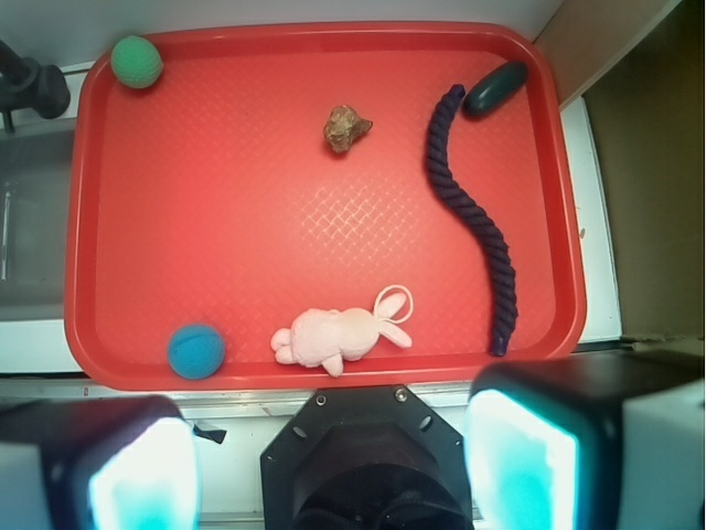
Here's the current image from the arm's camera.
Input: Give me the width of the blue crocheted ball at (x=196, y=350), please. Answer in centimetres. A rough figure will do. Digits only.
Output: 4
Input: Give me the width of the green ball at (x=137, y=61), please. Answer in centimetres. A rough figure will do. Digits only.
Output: 4
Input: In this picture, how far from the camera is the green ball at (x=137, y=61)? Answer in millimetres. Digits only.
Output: 286
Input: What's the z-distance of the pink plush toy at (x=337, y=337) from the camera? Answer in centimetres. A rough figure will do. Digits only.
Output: 26
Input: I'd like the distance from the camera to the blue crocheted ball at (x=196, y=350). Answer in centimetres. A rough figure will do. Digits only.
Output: 25
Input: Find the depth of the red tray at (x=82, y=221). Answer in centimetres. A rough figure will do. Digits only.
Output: 28
